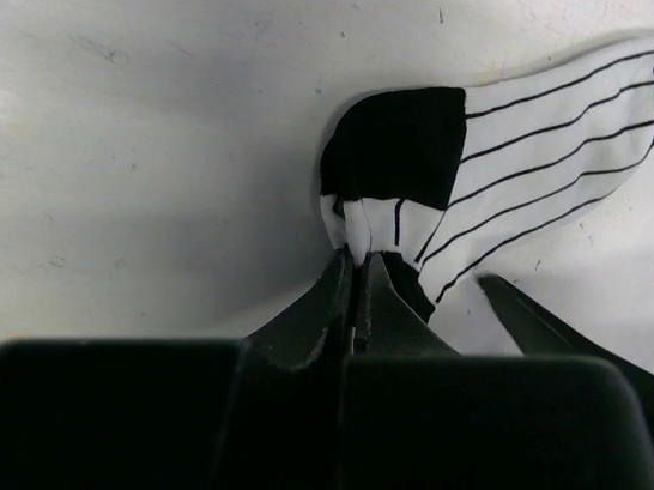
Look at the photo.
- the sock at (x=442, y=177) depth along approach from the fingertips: 4 cm
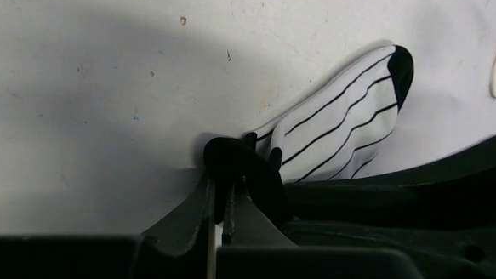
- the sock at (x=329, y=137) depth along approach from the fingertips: 5 cm
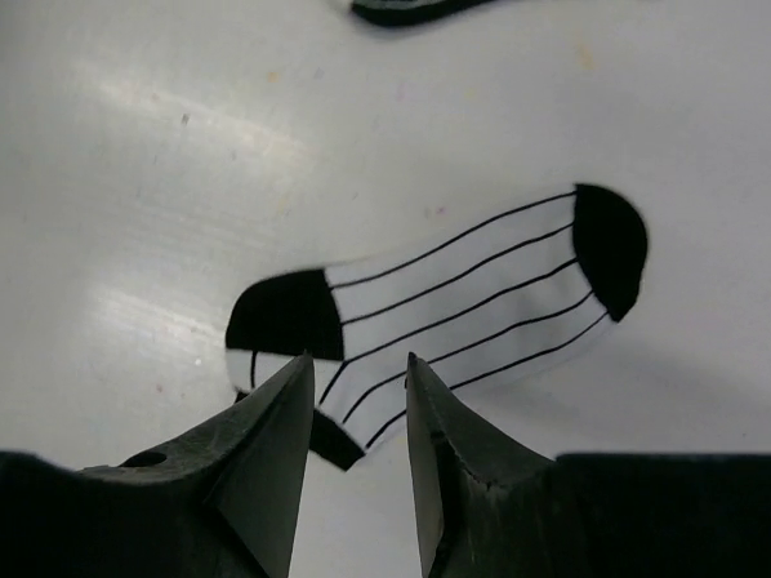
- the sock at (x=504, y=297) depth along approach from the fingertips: 8 cm
